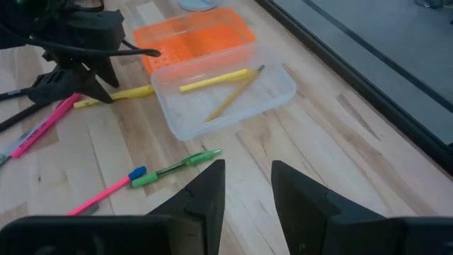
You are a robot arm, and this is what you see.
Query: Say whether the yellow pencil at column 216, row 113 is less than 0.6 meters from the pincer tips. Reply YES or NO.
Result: YES.
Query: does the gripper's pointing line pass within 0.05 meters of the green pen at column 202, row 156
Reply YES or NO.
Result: NO.
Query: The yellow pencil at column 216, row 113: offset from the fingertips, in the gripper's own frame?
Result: Left: 0.030 meters / down: 0.055 meters / forward: 0.273 meters.
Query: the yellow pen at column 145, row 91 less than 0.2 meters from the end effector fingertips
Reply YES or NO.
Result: NO.
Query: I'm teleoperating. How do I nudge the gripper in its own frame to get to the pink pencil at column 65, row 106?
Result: Left: 0.280 meters / down: 0.042 meters / forward: 0.271 meters.
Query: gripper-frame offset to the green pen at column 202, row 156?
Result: Left: 0.048 meters / down: 0.101 meters / forward: 0.207 meters.
